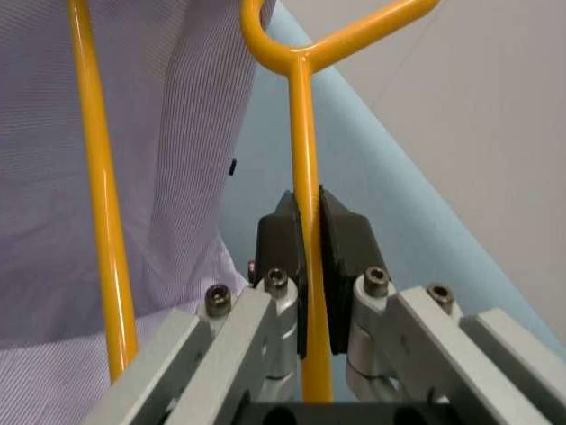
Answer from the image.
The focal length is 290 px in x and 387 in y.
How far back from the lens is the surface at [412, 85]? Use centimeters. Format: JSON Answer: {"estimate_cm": 55.2}
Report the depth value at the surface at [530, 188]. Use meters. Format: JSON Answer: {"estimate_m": 0.463}
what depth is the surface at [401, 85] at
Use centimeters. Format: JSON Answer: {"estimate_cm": 56.1}
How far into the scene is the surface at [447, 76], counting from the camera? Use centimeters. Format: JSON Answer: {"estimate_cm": 52.2}
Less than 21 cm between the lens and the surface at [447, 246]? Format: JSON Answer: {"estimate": false}
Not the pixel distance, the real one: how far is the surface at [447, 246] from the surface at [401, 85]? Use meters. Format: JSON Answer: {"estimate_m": 0.252}
